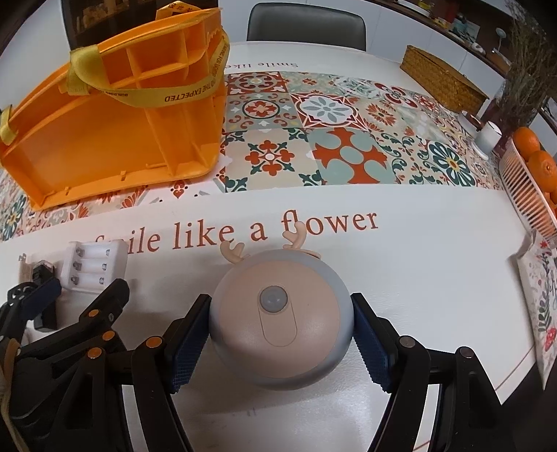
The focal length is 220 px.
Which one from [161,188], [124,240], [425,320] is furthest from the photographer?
[161,188]

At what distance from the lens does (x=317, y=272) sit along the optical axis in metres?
0.099

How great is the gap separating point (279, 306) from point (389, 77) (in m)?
0.586

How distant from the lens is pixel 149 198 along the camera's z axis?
0.634ft

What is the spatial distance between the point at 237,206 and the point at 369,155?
163 millimetres

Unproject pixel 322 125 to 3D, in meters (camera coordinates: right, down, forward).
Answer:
(0.056, -0.129, 0.262)

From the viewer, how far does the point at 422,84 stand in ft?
1.399

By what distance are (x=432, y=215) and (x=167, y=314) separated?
27.1 centimetres

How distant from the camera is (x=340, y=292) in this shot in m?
0.096

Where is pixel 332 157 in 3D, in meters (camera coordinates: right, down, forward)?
(0.058, -0.074, 0.230)

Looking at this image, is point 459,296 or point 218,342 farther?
point 459,296

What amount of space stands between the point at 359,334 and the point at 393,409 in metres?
0.051

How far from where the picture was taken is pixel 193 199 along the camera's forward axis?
0.194 metres

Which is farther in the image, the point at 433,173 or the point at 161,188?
the point at 433,173

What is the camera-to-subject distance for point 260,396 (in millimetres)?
120

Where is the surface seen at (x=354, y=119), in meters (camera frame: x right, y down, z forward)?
(0.104, -0.149, 0.274)

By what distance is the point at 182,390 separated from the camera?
116mm

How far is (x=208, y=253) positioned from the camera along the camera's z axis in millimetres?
169

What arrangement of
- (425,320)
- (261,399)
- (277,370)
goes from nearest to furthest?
(277,370) < (261,399) < (425,320)

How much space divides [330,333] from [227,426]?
11.2cm

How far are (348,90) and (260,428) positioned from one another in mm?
459

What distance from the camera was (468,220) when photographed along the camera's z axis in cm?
20.7

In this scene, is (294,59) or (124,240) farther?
(294,59)
